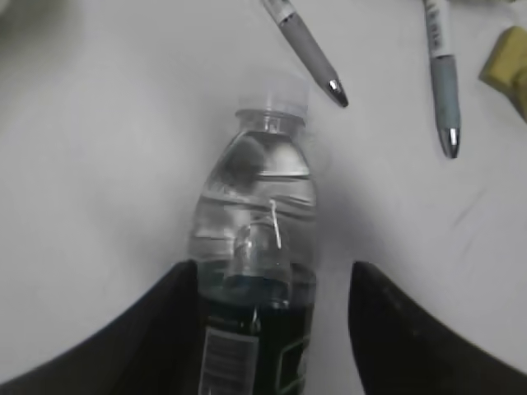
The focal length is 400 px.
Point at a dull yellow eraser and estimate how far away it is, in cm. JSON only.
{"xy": [507, 59], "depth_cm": 21.3}
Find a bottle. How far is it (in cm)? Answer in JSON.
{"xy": [253, 246], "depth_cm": 16.1}
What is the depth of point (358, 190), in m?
0.216
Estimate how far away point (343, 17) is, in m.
0.217
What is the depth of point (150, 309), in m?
0.089
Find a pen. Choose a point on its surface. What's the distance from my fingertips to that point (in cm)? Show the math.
Where the fingertips would meet: pixel (272, 302), depth ≈ 12.0 cm
Pen: pixel (282, 11), depth ≈ 21.2 cm
Forward = object depth − fingertip depth = 21.2 − 12.0 = 9.2 cm
Right of the fingertips ≈ 0.7 cm
Down from the fingertips ≈ -12.4 cm
Distance = √(forward² + right² + down²) = √(9.2² + 0.7² + (-12.4)²) = 15.5 cm
